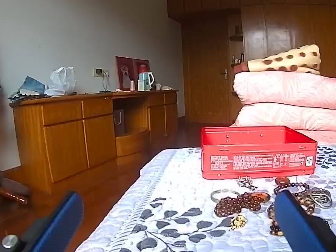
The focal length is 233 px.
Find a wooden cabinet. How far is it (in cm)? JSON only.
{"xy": [95, 130], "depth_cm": 187.7}
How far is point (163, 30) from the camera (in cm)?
384.8
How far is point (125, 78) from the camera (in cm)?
296.2
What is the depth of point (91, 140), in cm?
183.4
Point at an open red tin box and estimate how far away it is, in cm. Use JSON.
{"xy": [258, 153], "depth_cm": 43.4}
